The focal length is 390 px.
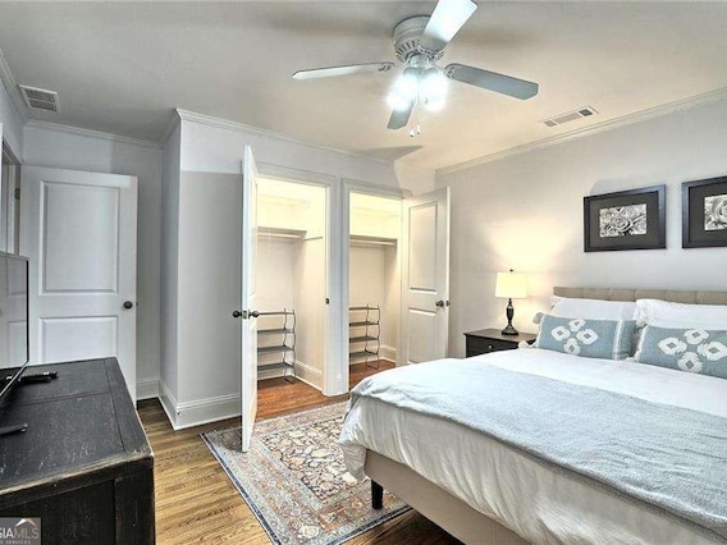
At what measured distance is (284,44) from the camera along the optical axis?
6.90 ft

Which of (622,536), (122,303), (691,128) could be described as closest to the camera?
(622,536)

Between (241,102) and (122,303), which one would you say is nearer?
(241,102)

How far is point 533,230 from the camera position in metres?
3.63

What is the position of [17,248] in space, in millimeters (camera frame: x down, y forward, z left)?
(-187, 3125, 2737)

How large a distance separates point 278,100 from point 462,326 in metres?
2.85

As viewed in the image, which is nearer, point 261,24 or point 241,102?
point 261,24

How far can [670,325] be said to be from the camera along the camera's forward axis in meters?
2.33

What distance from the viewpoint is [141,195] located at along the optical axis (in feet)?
12.2

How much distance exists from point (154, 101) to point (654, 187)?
12.1ft

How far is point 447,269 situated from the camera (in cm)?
390

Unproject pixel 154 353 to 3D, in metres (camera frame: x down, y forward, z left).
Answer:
(0.78, 3.78, 2.01)

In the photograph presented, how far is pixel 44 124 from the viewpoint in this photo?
3.26 meters

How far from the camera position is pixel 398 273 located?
4.89m

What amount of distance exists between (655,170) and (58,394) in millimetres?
3760

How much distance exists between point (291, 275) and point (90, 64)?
109 inches

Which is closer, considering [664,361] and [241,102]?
[664,361]

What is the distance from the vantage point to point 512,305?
147 inches

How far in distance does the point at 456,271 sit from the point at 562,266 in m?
1.17

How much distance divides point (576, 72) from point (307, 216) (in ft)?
9.03

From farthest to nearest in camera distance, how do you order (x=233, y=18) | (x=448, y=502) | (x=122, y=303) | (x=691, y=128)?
(x=122, y=303) → (x=691, y=128) → (x=233, y=18) → (x=448, y=502)

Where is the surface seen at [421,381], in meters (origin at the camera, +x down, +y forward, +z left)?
(0.51, 1.81, -0.27)

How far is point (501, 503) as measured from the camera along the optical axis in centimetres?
128
